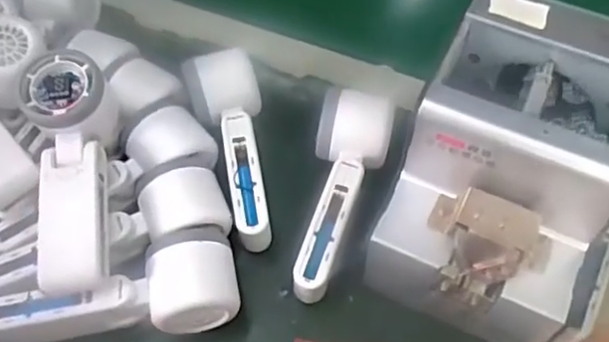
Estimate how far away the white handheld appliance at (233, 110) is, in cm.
47.6
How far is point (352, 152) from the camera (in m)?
0.425
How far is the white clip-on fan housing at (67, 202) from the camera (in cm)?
43.0
